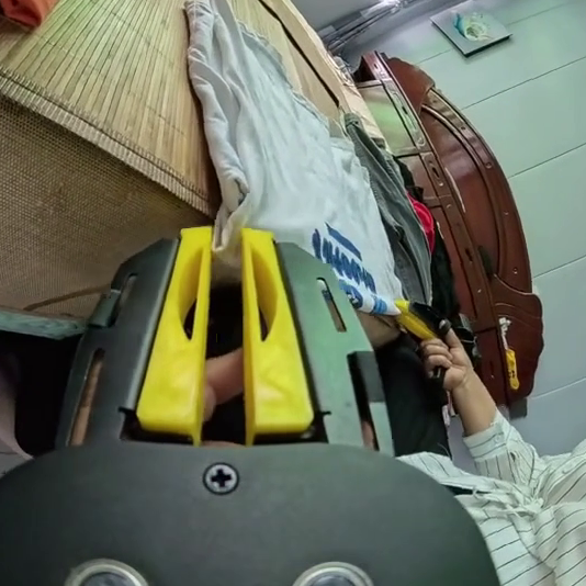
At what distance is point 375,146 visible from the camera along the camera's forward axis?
109.8 cm

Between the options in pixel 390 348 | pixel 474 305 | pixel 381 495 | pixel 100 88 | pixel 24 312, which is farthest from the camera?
pixel 474 305

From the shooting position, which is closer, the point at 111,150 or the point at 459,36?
the point at 111,150

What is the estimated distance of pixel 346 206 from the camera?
668 mm

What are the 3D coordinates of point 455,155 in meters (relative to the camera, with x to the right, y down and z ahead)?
(1.300, -0.973, 2.107)

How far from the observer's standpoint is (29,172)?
0.130 metres

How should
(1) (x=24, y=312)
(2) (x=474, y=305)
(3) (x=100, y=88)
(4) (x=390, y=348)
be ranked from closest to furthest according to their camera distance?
1. (3) (x=100, y=88)
2. (1) (x=24, y=312)
3. (4) (x=390, y=348)
4. (2) (x=474, y=305)

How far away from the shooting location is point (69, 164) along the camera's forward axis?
0.143 metres

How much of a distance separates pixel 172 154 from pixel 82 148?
0.254ft

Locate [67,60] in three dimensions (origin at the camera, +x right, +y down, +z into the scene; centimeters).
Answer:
(-14.0, -14.9, 12.6)

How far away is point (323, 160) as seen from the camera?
23.21 inches

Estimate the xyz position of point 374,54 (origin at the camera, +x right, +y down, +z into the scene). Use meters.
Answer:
(0.930, -2.224, 2.436)

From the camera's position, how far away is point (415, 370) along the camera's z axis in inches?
35.29

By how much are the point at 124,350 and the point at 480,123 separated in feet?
9.658

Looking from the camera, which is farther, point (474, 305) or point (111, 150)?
point (474, 305)

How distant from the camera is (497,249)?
6.170 feet

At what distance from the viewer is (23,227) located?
0.151 m

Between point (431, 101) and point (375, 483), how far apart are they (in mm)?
3002

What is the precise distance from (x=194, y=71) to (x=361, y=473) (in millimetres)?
330

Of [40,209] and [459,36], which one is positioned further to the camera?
[459,36]

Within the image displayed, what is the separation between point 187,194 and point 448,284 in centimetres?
143.4

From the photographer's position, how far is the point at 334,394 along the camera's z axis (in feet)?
0.248

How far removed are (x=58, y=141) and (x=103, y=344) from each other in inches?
5.63
